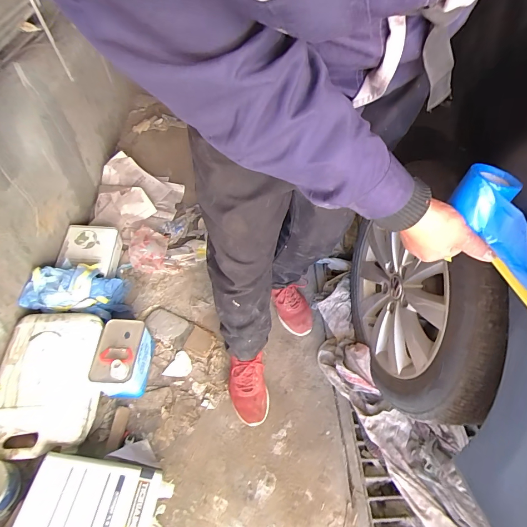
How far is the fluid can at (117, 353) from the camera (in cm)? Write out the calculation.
Endpoints: (121, 319), (121, 398)
Real size ≈ 22.2 cm
Apparent size = 398 − 319 = 79 px
Focal length ≈ 320 px
Depth = focal length × real size ÷ apparent size = 320 × 22.2 ÷ 79 = 89.9 cm
